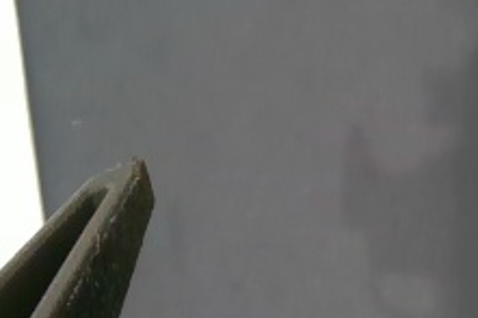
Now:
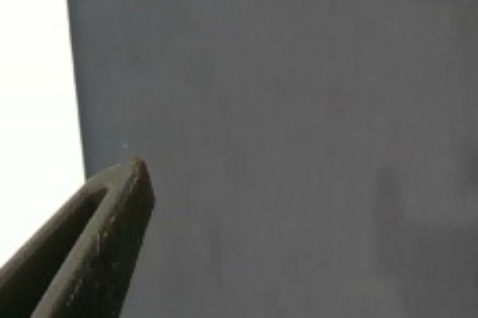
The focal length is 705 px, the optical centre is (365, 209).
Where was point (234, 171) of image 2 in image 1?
[196, 153]
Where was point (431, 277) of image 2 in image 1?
[404, 271]
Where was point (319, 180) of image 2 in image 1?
[287, 165]
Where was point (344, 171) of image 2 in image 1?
[315, 157]
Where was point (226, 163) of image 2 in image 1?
[187, 143]
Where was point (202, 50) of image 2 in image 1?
[160, 20]
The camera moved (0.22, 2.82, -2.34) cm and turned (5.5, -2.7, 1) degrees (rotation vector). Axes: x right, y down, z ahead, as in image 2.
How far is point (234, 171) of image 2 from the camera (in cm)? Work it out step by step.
In image 1: (196, 153)
Lens distortion: small
With the camera's turn undone = (196, 153) rotated by (-5.5, 2.7, -1) degrees = (231, 224)
Disparity in y = 224 - 171 = 53 px
Pixels from centre = 224 - 209 = 15 px
Depth = (focal length × move down - pixels from centre × move ahead) / disparity = (705 × 2.82 - 15 × (-2.34)) / 53 = (1988.1 - (-35.1)) / 53 = 2023.2 / 53 = 38.2 cm
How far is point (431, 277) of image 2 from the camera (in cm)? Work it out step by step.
In image 1: (404, 271)
Lens distortion: small
With the camera's turn undone = (404, 271) rotated by (-5.5, 2.7, -1) degrees = (440, 339)
Disparity in y = 339 - 277 = 62 px
Pixels from centre = 339 - 209 = 130 px
Depth = (focal length × move down - pixels from centre × move ahead) / disparity = (705 × 2.82 - 130 × (-2.34)) / 62 = (1988.1 - (-304.2)) / 62 = 2292.3 / 62 = 37.0 cm
